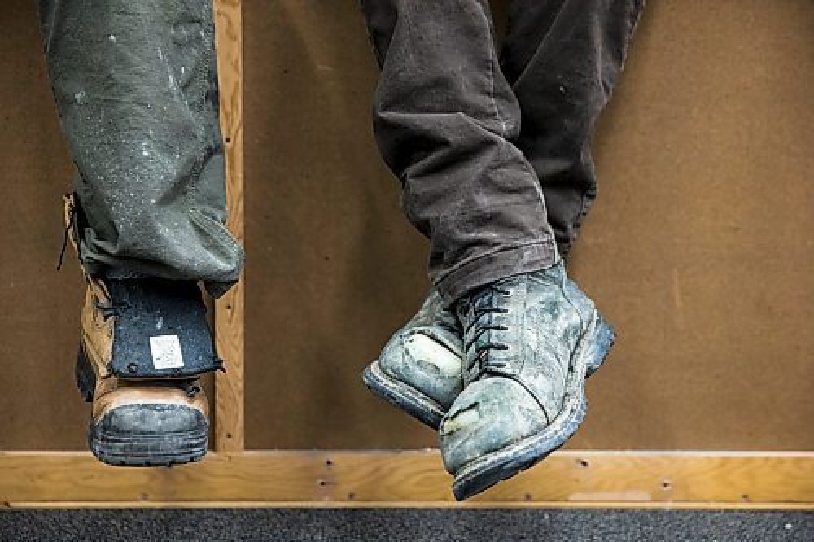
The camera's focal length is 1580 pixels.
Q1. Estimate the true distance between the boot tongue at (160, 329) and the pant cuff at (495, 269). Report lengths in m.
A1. 0.34

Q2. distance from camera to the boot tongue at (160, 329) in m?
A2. 1.60

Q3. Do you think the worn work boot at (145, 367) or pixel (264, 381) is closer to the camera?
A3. worn work boot at (145, 367)

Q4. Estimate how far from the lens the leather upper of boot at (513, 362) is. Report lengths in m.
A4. 1.56

